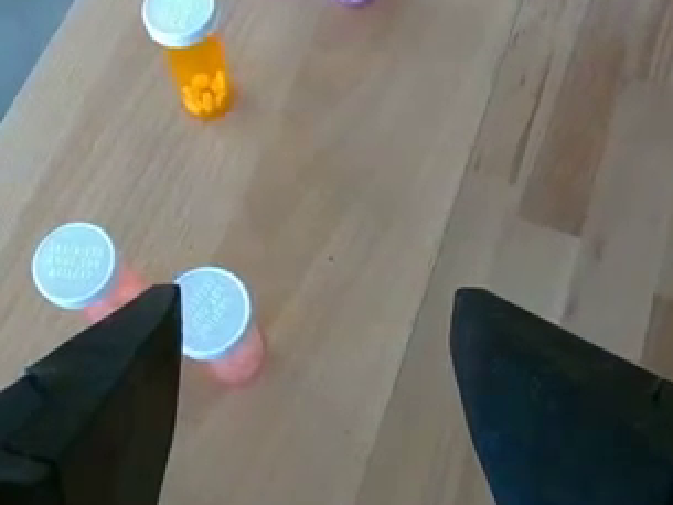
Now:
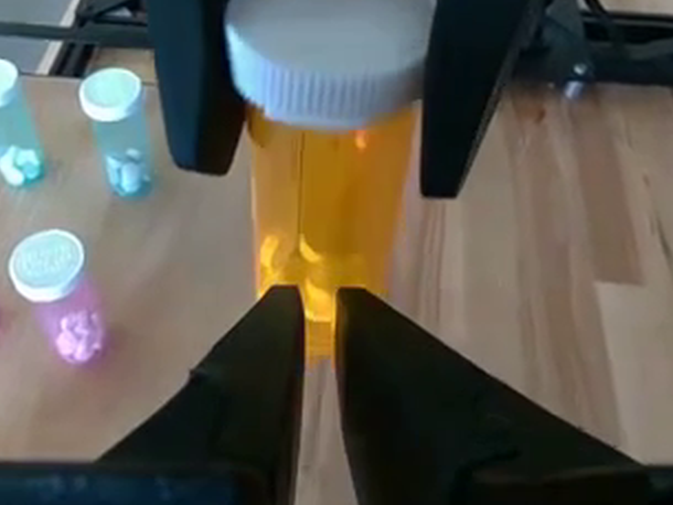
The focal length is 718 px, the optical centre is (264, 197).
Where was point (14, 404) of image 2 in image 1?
[291, 30]
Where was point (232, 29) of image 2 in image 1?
out of view
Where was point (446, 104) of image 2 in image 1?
moved
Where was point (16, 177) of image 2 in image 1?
out of view
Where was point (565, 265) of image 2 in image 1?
out of view
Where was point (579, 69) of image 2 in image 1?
out of view
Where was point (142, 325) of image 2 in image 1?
out of view
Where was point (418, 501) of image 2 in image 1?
on the gripper
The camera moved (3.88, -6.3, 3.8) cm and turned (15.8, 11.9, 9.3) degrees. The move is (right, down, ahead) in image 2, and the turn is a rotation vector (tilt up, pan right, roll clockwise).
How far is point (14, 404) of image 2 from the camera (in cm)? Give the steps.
Same point in image 1: (291, 30)
Lens distortion: small
With the camera's turn undone = (291, 30) rotated by (-15.8, -11.9, -9.3) degrees = (130, 240)
Disparity in y = 240 - 404 = -164 px
Pixels from centre = 240 - 197 = 43 px
Depth = (focal length * move down - pixels from centre * move ahead) / disparity = (718 * (-6.3) - 43 * 3.8) / (-164) = (-4523.4 - 163.4) / (-164) = -4686.8 / (-164) = 28.6 cm
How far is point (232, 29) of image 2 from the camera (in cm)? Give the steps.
Same point in image 1: out of view, so can't triangulate
Depth ~ 9.7 cm
